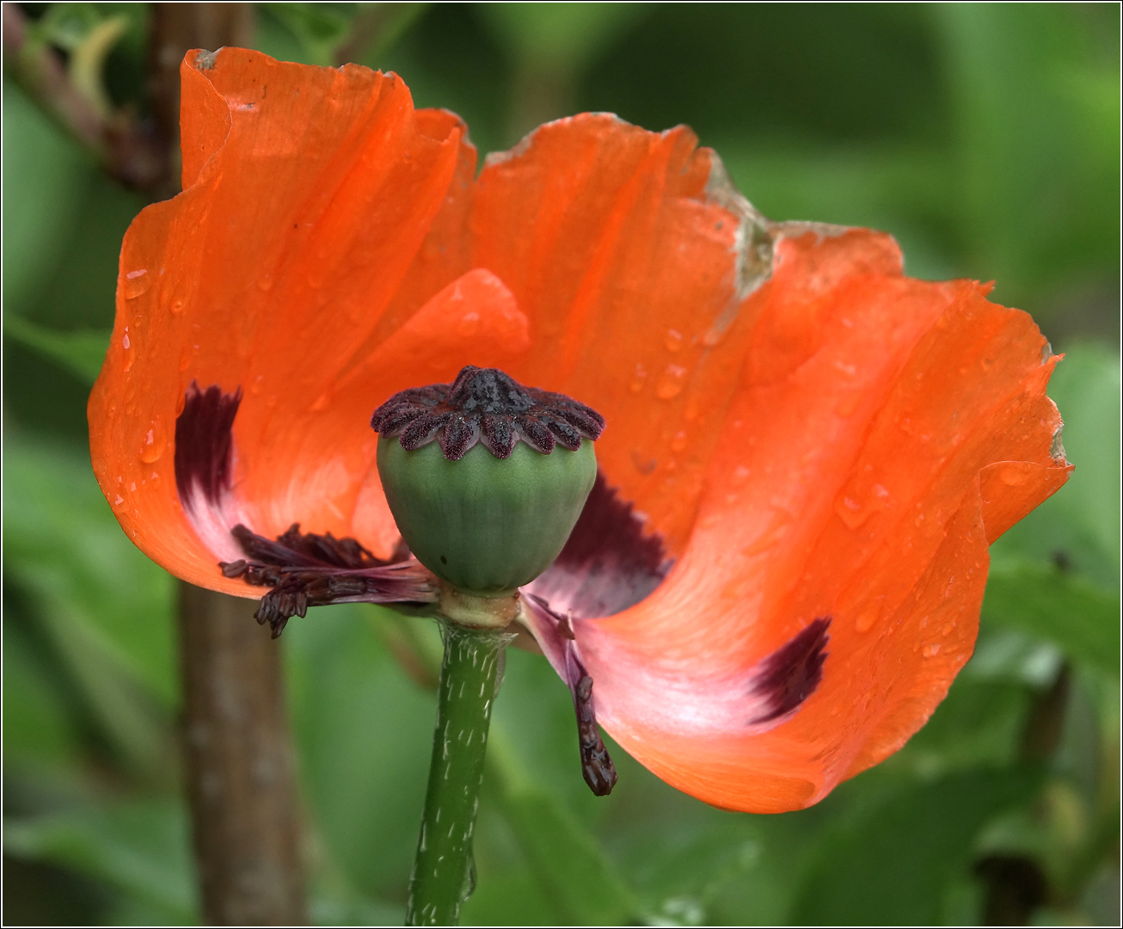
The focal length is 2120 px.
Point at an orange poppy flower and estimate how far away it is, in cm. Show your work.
Location: (608, 304)
Edges: (129, 230), (985, 568)
Apparent size = √((985 − 129)² + (568 − 230)²) = 920 px
Physical size ≈ 10.8 cm
Distance = focal length × physical size ÷ apparent size = 2120 × 10.8 ÷ 920 = 24.9 cm
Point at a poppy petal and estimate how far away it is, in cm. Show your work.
Location: (836, 528)
Edges: (701, 793), (961, 281)
Apparent size = √((961 − 701)² + (793 − 281)²) = 574 px
Physical size ≈ 6.6 cm
Distance = focal length × physical size ÷ apparent size = 2120 × 6.6 ÷ 574 = 24.4 cm
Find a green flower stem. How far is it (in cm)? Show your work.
Location: (455, 775)
Edges: (432, 924), (477, 629)
Apparent size = √((477 − 432)² + (924 − 629)²) = 298 px
Physical size ≈ 3.2 cm
Distance = focal length × physical size ÷ apparent size = 2120 × 3.2 ÷ 298 = 22.8 cm
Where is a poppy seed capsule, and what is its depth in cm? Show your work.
Location: (485, 476)
Edges: (426, 389), (546, 566)
Apparent size = √((546 − 426)² + (566 − 389)²) = 214 px
Physical size ≈ 2.3 cm
Distance = focal length × physical size ÷ apparent size = 2120 × 2.3 ÷ 214 = 22.8 cm
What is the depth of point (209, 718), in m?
0.308
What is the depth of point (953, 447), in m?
0.236
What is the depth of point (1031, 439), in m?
0.228
